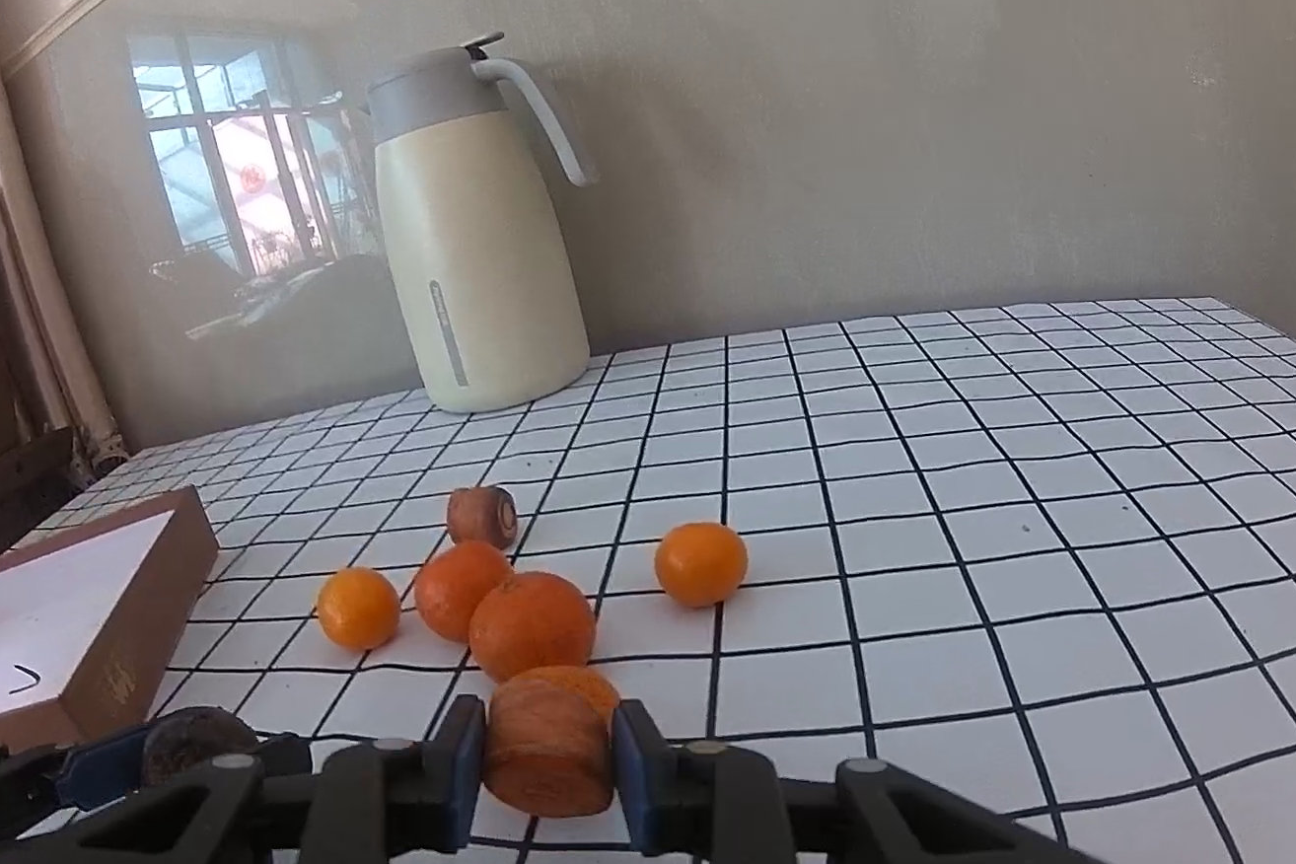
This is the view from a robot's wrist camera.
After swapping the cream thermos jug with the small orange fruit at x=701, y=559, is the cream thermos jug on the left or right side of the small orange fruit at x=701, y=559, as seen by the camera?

Right.

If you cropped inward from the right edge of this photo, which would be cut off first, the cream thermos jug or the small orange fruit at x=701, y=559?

The small orange fruit.

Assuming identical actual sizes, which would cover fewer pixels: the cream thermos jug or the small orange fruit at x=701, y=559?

The cream thermos jug.

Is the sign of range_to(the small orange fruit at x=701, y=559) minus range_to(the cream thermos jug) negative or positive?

Negative.

